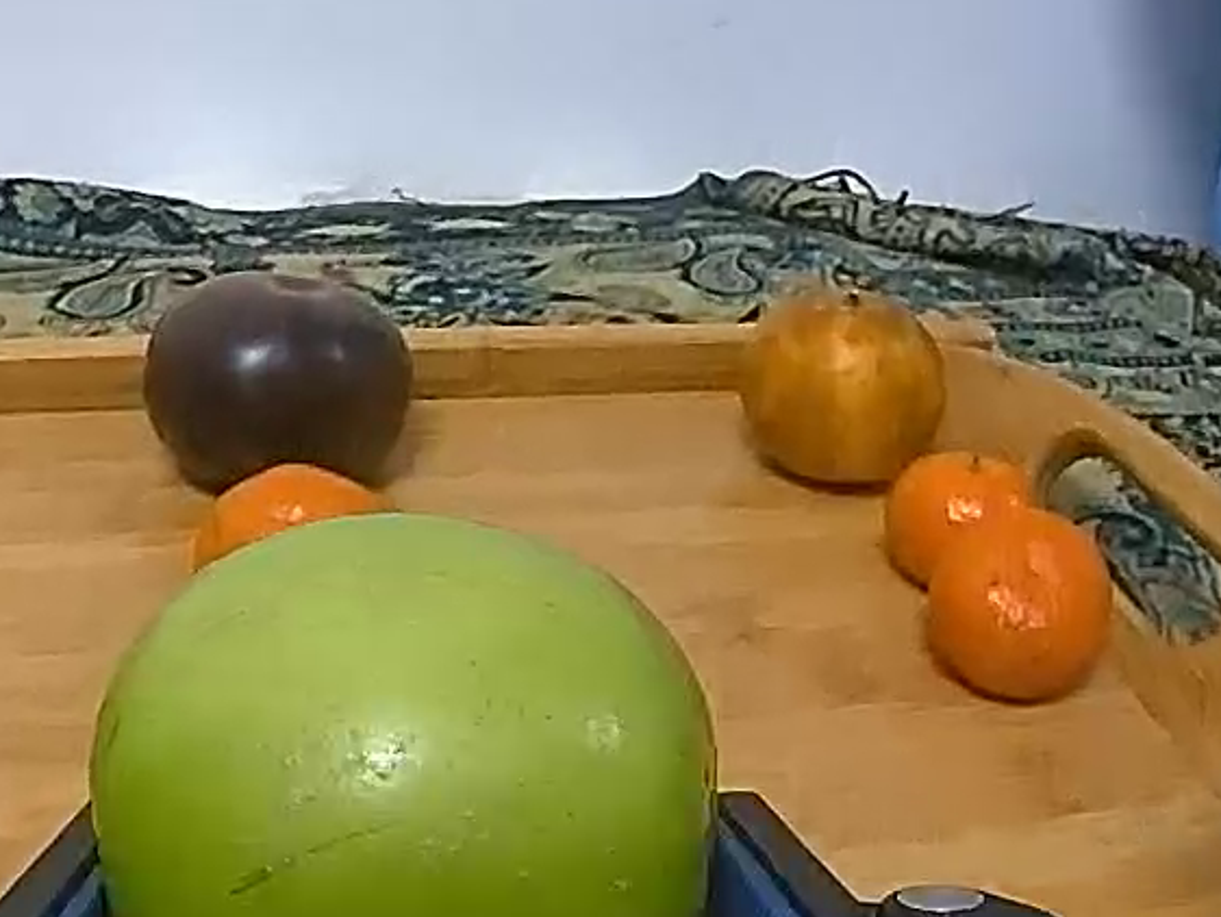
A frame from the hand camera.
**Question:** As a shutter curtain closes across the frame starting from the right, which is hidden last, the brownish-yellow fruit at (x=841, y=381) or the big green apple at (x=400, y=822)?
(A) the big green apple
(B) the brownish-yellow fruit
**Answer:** A

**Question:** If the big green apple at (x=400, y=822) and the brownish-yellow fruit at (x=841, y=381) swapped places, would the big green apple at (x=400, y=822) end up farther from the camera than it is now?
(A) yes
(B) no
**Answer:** A

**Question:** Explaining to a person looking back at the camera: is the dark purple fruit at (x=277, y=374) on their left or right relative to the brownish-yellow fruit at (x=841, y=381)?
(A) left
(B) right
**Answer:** B

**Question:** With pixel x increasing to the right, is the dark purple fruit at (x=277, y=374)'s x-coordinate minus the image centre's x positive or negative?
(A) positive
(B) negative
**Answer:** B

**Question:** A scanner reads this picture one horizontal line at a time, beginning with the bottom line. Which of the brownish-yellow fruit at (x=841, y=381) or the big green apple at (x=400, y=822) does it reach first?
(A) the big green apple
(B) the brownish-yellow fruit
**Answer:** A

